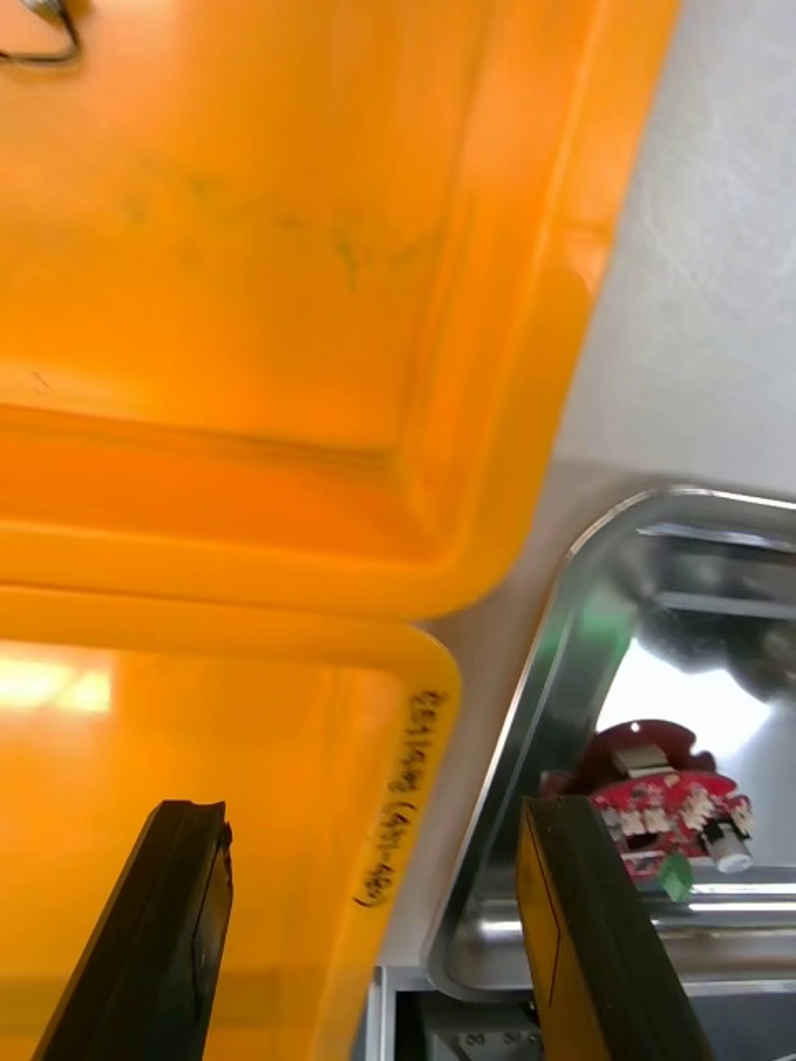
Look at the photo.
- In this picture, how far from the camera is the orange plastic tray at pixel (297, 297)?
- 7.4 inches
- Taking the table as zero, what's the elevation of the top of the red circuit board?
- 0.8 inches
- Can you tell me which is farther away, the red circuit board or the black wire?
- the red circuit board
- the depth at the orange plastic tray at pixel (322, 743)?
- 10.2 inches
